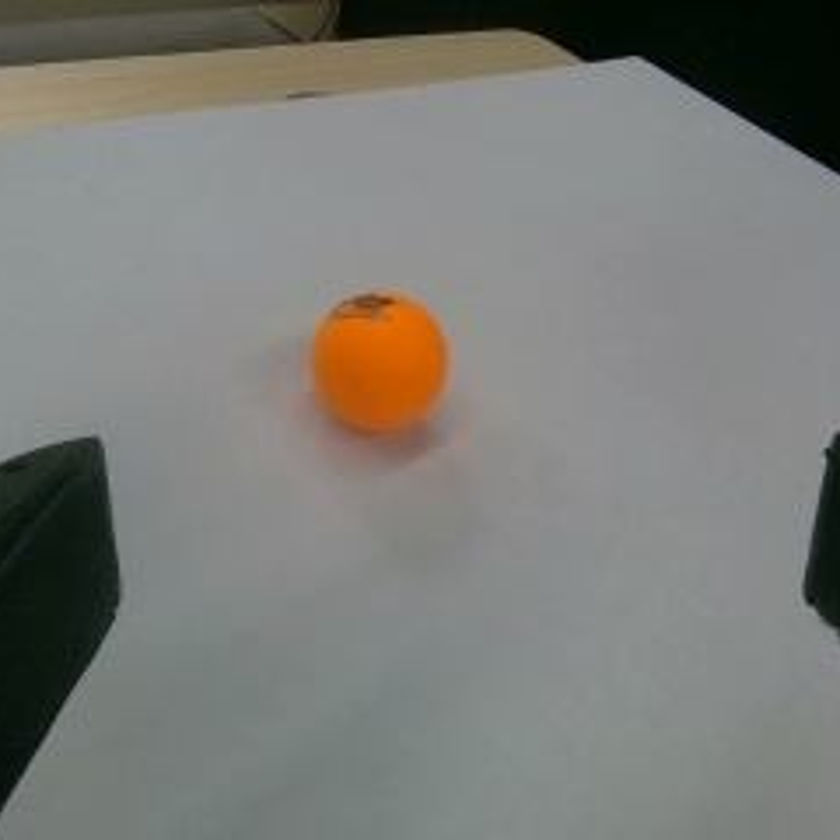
Jaw opening for the orange ball near x=376, y=341 in m? A rough figure will do. Return JSON.
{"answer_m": 0.04}
Give the depth of the orange ball near x=376, y=341 relative to the camera. Give it in m. A rough figure will do. Return JSON.
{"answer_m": 0.21}
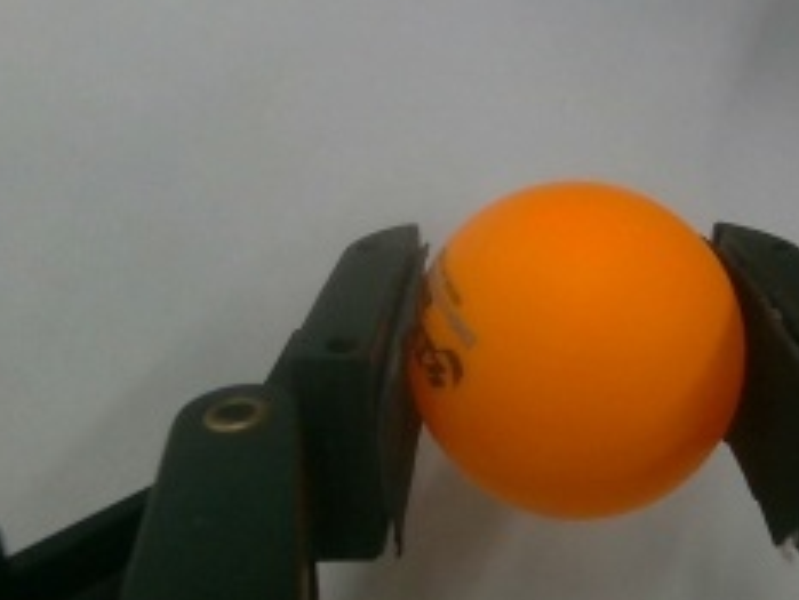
Give the depth of the orange ball near x=577, y=365 relative to the camera. Give it in m. A rough figure will do. Return JSON.
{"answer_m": 0.06}
